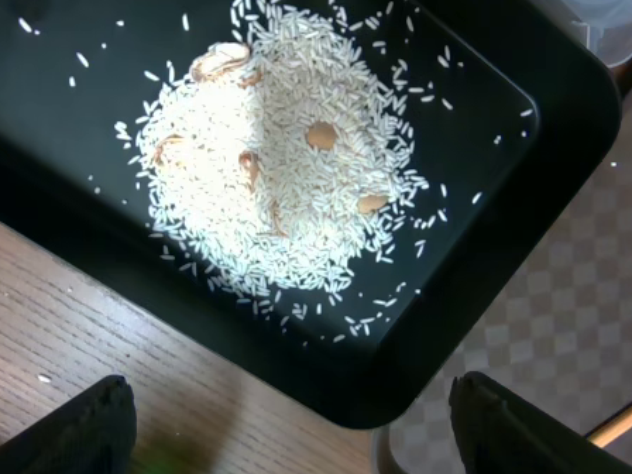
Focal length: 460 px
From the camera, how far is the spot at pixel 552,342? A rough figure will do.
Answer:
25 centimeters
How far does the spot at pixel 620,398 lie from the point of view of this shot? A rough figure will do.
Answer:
27 centimeters
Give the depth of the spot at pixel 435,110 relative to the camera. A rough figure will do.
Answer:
22 centimeters
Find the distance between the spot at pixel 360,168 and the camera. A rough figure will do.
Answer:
22 centimeters
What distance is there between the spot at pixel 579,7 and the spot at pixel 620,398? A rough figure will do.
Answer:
21 centimeters
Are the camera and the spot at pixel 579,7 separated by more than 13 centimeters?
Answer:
Yes
